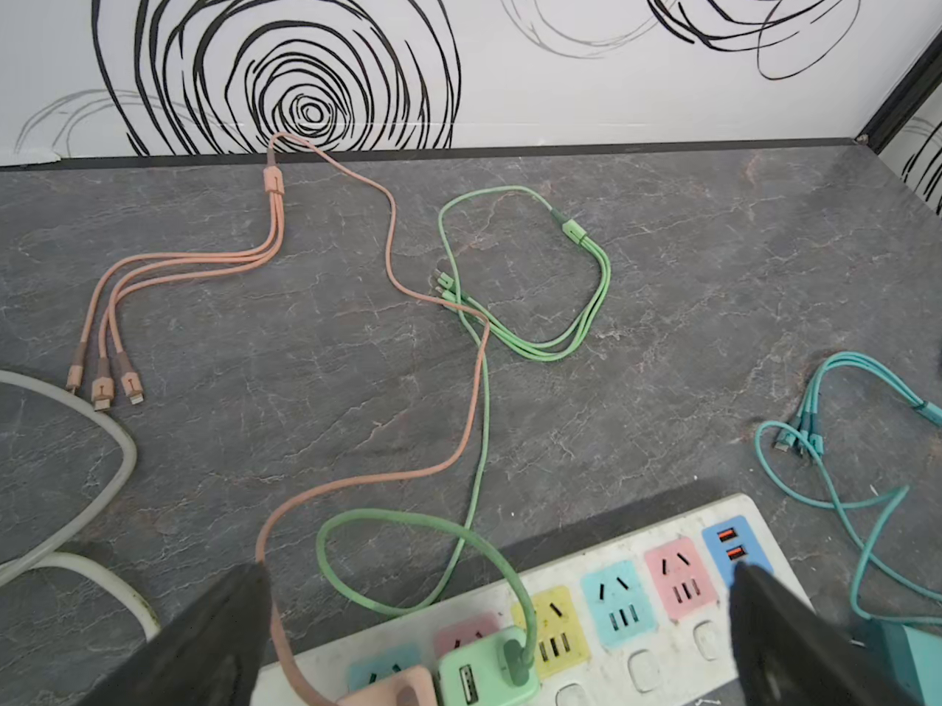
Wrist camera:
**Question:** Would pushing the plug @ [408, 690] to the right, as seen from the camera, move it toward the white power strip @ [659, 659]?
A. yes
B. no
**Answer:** A

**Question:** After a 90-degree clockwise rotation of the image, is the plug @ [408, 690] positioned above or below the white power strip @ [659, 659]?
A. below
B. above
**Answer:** B

